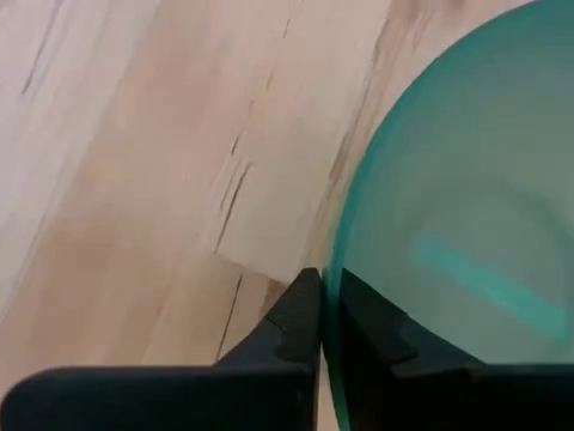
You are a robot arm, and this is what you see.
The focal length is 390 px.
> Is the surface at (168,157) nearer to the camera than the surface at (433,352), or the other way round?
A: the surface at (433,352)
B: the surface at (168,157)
A: the surface at (433,352)
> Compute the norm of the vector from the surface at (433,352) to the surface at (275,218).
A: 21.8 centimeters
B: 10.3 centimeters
B: 10.3 centimeters
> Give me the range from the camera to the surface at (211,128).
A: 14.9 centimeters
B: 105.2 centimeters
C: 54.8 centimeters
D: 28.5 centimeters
A: 14.9 centimeters
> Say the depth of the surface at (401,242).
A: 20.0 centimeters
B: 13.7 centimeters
B: 13.7 centimeters
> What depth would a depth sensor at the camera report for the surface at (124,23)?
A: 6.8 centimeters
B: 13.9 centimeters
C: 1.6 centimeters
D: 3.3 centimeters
B: 13.9 centimeters
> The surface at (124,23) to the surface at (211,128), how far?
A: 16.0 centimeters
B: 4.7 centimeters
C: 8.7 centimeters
B: 4.7 centimeters
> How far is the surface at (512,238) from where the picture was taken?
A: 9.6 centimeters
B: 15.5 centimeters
B: 15.5 centimeters
